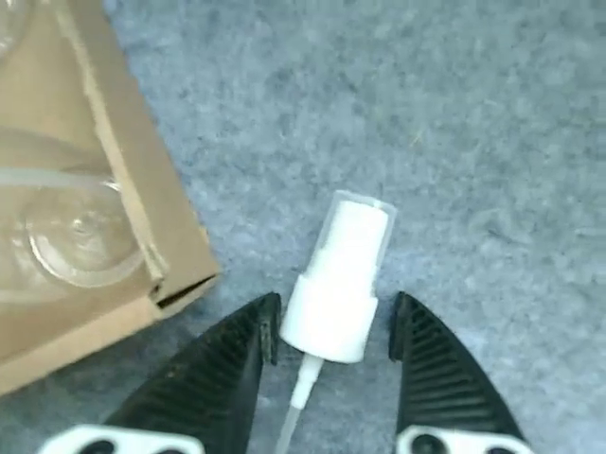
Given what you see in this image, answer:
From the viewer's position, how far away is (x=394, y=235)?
12.0 centimetres

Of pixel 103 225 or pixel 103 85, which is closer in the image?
pixel 103 85

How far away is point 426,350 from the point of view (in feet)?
0.323

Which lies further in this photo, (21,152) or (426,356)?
(21,152)

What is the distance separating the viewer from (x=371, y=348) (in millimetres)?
122

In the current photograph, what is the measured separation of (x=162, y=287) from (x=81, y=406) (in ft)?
0.254

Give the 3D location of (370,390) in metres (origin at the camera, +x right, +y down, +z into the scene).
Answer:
(0.016, 0.047, 0.123)

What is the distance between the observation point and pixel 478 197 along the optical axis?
0.386 ft

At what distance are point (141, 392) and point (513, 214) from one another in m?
0.102

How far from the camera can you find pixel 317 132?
12.1 cm

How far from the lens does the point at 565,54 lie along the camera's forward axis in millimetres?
114

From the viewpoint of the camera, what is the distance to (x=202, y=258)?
4.42 inches

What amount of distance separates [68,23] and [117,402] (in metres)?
0.105

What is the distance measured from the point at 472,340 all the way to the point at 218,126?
94 millimetres

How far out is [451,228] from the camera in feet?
0.390

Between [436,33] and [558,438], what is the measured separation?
0.117 meters

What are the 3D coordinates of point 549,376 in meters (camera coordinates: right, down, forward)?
(0.065, 0.041, 0.118)

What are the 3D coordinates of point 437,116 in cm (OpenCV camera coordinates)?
(3.4, -3.0, 11.8)

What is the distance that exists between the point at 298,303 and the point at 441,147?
0.190ft

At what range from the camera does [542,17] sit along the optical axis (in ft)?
0.374

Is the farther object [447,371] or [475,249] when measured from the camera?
[475,249]
